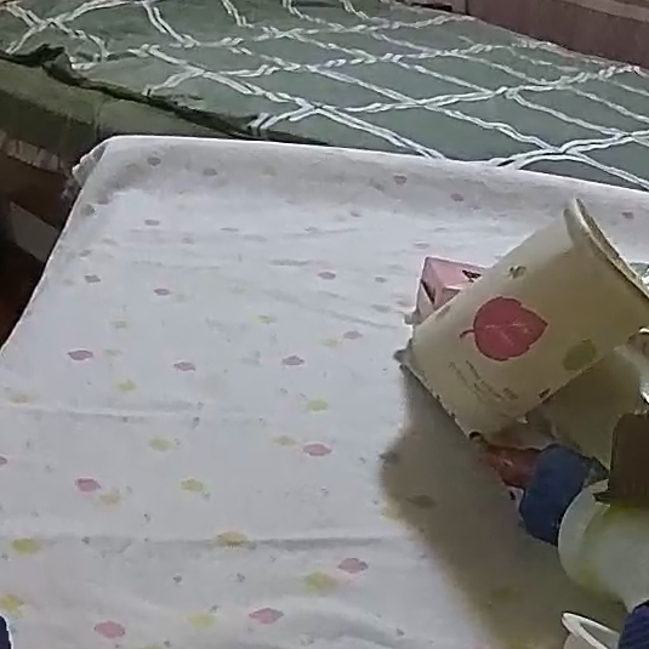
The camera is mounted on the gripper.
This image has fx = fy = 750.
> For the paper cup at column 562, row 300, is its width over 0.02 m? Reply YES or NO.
YES
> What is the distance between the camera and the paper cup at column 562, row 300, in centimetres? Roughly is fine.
25 cm
